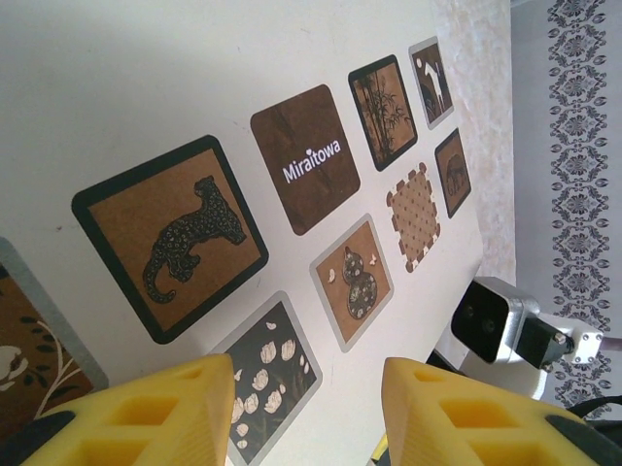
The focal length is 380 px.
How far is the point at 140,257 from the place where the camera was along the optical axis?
0.276 ft

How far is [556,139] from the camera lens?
0.591 m

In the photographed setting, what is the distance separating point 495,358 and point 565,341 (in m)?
0.036

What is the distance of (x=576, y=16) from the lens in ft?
1.868

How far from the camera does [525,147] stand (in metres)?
0.619

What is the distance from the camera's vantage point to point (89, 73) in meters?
0.077

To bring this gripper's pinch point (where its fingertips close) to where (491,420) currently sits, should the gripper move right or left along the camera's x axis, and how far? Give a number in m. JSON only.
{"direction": "right", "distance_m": 0.034}

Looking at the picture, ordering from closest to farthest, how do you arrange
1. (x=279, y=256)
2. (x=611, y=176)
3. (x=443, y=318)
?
(x=279, y=256) → (x=443, y=318) → (x=611, y=176)

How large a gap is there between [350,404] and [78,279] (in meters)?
0.105

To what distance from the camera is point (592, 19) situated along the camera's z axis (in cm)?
55.8

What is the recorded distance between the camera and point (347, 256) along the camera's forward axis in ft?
0.454

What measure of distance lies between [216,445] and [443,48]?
431 millimetres

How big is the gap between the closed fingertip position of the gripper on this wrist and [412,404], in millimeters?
31

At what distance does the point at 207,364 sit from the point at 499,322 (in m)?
0.183

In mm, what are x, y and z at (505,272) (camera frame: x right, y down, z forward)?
(286, 51, 539)

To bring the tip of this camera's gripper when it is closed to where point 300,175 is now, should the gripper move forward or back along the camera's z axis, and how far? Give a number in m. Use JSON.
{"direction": "forward", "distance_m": 0.027}

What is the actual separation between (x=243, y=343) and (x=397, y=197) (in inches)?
3.64

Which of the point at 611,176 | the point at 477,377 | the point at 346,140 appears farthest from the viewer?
the point at 611,176

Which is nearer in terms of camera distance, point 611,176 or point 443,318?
point 443,318

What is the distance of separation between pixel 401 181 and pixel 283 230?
0.234ft

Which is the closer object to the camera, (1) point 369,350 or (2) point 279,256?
(2) point 279,256

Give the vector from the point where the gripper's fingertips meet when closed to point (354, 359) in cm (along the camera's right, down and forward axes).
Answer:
(1.8, 1.2, 4.8)

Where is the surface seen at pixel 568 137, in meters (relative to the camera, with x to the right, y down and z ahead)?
(0.405, -0.152, 0.581)

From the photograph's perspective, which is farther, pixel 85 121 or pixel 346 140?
pixel 346 140

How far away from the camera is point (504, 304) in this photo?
20.8 cm

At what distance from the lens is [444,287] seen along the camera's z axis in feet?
0.650

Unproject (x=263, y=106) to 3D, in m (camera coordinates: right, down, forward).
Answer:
(-0.012, -0.037, 0.109)
